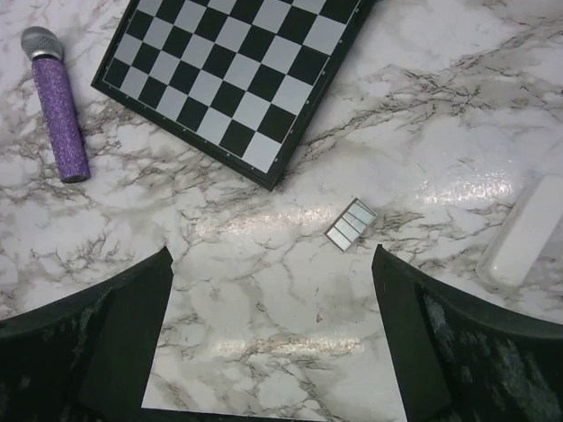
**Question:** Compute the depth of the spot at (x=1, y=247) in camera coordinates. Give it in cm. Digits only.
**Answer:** 56.2

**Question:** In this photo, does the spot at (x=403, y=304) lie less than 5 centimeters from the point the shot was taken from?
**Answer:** no

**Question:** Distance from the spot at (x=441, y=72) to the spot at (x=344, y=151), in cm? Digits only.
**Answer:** 12.5

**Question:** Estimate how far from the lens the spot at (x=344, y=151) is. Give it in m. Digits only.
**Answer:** 0.385

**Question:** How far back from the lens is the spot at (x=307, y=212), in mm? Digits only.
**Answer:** 394

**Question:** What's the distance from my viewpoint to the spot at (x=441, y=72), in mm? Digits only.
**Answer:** 357

